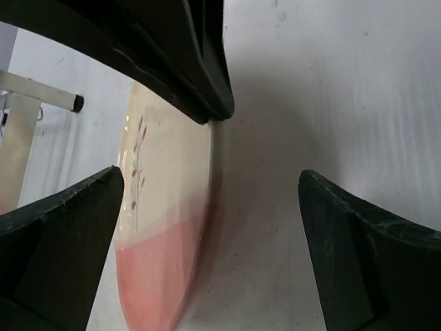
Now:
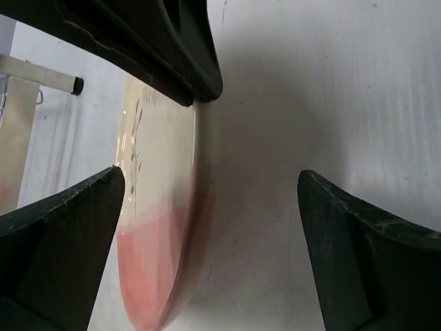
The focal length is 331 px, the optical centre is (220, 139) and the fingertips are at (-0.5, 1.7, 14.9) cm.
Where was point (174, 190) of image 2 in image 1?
[182, 203]
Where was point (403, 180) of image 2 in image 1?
[396, 194]
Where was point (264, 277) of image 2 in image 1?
[264, 290]
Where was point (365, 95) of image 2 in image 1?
[359, 115]
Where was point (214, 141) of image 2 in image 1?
[224, 154]
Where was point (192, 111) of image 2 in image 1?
[207, 129]
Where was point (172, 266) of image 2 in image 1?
[181, 275]
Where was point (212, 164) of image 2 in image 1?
[224, 178]
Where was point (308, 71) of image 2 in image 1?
[305, 91]
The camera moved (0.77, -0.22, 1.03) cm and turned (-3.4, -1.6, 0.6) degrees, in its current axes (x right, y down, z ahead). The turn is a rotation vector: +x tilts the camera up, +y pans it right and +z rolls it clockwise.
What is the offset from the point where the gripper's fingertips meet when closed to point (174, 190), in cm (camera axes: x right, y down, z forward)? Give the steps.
Match in image 1: (182, 203)
Lens distortion: small
Without the rotation = (182, 203) rotated by (3.4, 1.6, -0.6) degrees = (192, 183)
Parallax in x = 192 - 174 = 18 px
Pixels from centre = 192 - 220 = -28 px
Depth = (focal length * move right - pixels from centre * move ahead) / parallax = (331 * 0.77 - (-28) * 1.03) / 18 = (254.87 - (-28.84)) / 18 = 283.71 / 18 = 15.8 cm
Right of the camera = (x - centre x) * depth / focal length = (174 - 220) * 15.8 / 331 = -2.2 cm
Down from the camera = (y - centre y) * depth / focal length = (190 - 139) * 15.8 / 331 = 2.4 cm
Offset = (right, down, depth) - fingertips = (-2.2, 2.4, 15.8) - (-0.5, 1.7, 14.9) = (-1.7, 0.7, 0.9) cm
Would the fingertips close on that exact spot? maybe
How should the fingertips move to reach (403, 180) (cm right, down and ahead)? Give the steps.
Match in image 1: (396, 194)
Lens distortion: small
Without the rotation = (396, 194) rotated by (3.4, 1.6, -0.6) degrees = (407, 173)
Parallax in y = 173 - 180 = -7 px, too small to triangulate
Depth by eye ~ 16.2 cm
Right of the camera = (x - centre x) * depth / focal length = (403 - 220) * 16.2 / 331 = 9.0 cm
Down from the camera = (y - centre y) * depth / focal length = (180 - 139) * 16.2 / 331 = 2.0 cm
Offset = (right, down, depth) - fingertips = (9.0, 2.0, 16.2) - (-0.5, 1.7, 14.9) = (9.5, 0.3, 1.3) cm
Would the fingertips close on that exact spot? no
